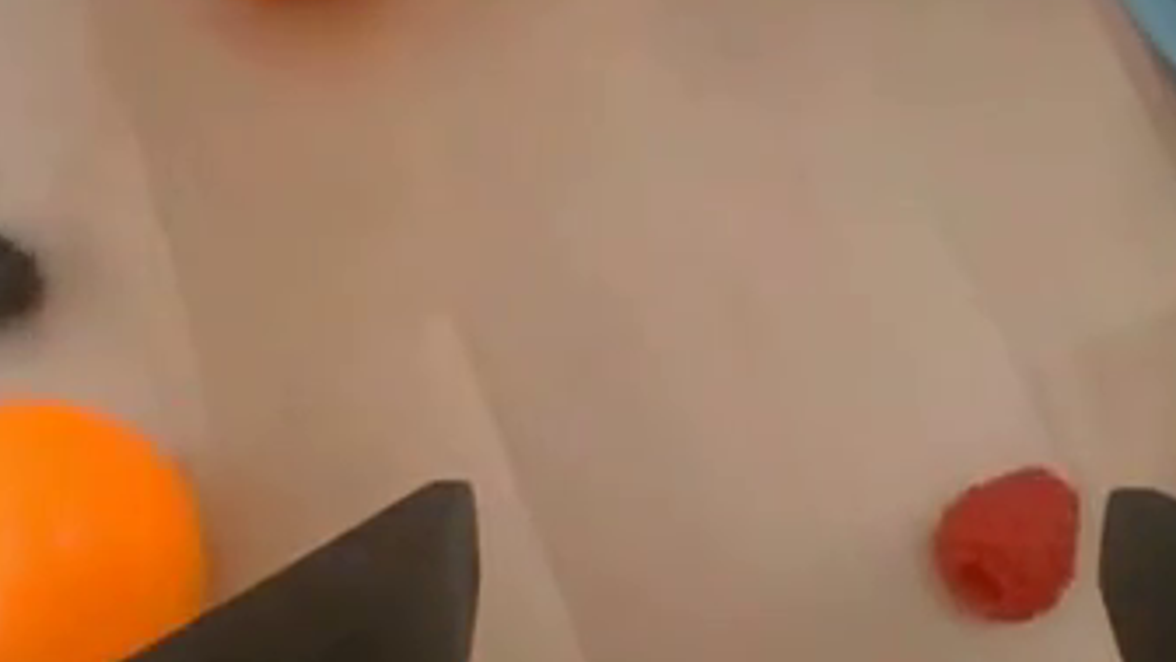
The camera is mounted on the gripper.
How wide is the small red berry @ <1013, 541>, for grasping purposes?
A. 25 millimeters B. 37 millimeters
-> A. 25 millimeters
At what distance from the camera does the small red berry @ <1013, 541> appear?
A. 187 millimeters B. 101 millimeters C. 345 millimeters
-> A. 187 millimeters
